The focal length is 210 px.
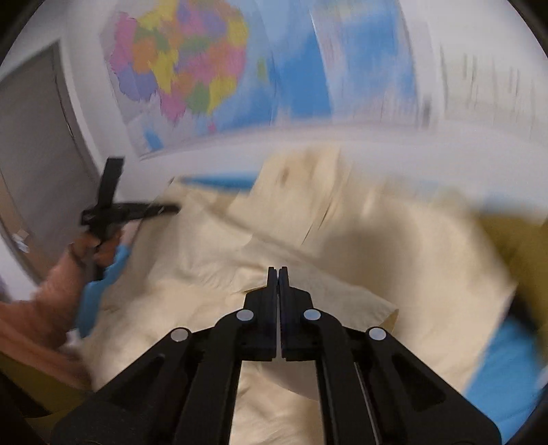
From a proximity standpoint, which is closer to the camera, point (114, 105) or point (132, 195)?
point (114, 105)

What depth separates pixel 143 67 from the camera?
378 millimetres

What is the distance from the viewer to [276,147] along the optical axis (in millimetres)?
393

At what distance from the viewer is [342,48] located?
215 mm

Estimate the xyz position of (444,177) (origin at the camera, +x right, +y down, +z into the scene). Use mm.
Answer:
(276, -74, 262)

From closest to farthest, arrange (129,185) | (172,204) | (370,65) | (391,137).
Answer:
(370,65) → (391,137) → (172,204) → (129,185)

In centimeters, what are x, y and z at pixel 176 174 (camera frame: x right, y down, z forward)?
(-32.2, -15.7, 62.9)

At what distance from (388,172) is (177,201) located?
38.7 centimetres

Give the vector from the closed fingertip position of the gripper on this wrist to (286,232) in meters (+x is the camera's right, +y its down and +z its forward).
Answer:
(0.016, -0.021, 0.200)

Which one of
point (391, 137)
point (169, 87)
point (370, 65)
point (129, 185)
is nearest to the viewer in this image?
point (370, 65)

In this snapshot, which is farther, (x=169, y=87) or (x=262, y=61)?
(x=169, y=87)

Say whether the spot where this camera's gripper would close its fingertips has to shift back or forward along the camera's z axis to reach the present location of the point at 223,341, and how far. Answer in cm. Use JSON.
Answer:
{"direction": "back", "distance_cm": 7.0}

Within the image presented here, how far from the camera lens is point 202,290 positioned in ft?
0.833

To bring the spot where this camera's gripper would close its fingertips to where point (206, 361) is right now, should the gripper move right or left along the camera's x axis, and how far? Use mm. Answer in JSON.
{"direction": "left", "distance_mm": 21}

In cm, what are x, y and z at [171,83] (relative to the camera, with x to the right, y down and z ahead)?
(-25.2, -33.7, 38.6)

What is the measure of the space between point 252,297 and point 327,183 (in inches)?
11.03

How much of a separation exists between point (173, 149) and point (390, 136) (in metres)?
0.560

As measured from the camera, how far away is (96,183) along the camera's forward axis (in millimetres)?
1054

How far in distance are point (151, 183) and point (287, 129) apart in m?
0.689

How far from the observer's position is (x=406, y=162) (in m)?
0.286

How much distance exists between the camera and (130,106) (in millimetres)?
512

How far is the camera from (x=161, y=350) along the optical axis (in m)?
0.052

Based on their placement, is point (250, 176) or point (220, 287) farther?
point (250, 176)

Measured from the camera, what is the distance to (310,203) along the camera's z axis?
1.096 ft

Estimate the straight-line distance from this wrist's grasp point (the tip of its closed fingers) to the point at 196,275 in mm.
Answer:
185

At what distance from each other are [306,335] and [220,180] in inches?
19.79

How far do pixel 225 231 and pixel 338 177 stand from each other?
0.197 metres
